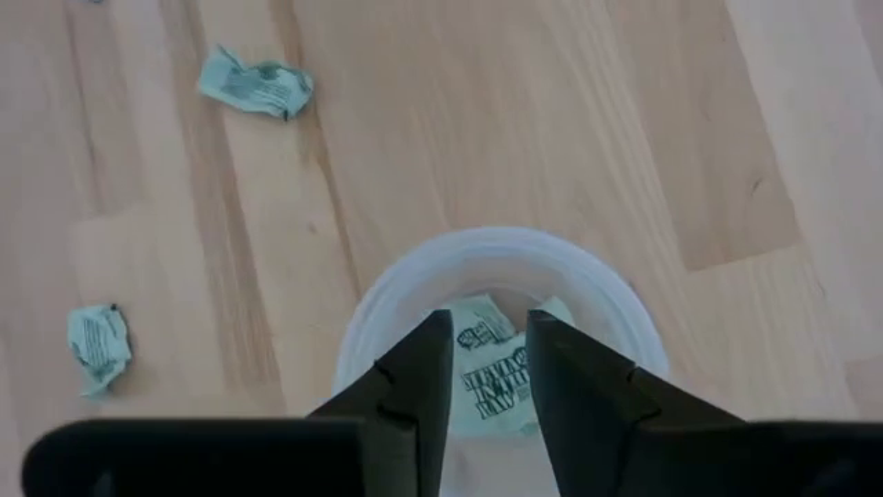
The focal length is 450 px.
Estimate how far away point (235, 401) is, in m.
0.21
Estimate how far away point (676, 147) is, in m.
0.19
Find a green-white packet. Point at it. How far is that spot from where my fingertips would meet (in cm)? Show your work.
Where the fingertips would meet: at (487, 328), depth ≈ 10.9 cm
Green-white packet: at (268, 89), depth ≈ 20.5 cm
Ahead = object depth - fingertip depth = 20.5 - 10.9 = 9.6 cm
Right of the fingertips ≈ -9.2 cm
Down from the fingertips ≈ -9.4 cm
Distance = √(ahead² + right² + down²) = √(9.6² + (-9.2)² + (-9.4)²) = 16.3 cm
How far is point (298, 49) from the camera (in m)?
0.21
